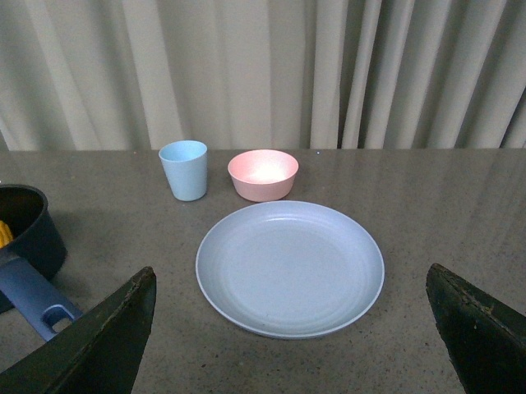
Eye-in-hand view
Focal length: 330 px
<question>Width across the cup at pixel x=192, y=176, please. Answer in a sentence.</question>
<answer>The real-world width of the cup at pixel x=192, y=176 is close to 65 millimeters.</answer>
